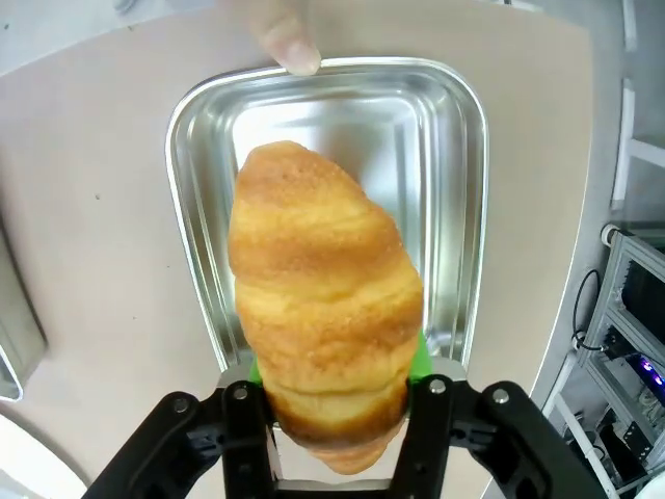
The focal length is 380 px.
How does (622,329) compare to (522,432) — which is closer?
(522,432)

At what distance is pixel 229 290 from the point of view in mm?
186

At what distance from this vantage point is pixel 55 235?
201mm

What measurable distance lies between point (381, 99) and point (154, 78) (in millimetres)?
119

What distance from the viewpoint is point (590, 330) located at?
1.211 meters

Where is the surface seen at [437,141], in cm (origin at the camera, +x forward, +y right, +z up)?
(17.2, 5.1, 5.6)

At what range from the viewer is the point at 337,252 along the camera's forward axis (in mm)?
95

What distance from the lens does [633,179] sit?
41.45 inches

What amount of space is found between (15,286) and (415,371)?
27.4 centimetres

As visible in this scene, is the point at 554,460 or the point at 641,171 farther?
the point at 641,171

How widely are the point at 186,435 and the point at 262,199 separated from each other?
0.068 meters

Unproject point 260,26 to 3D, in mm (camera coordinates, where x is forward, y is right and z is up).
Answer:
(157, -36, 113)

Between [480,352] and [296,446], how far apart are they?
168 millimetres

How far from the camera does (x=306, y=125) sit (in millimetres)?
181

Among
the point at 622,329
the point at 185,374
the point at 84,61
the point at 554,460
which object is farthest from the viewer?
the point at 622,329

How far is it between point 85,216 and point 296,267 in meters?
0.179

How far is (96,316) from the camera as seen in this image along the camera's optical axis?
0.229m

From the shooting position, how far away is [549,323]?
24.3 centimetres

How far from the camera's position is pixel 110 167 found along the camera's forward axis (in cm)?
18.5

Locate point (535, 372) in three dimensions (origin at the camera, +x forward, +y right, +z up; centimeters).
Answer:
(26.3, 16.4, -9.4)

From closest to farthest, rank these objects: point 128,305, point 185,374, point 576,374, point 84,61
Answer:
1. point 84,61
2. point 128,305
3. point 185,374
4. point 576,374

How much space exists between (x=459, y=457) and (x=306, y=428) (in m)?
0.280

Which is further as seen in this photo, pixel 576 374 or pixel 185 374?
pixel 576 374
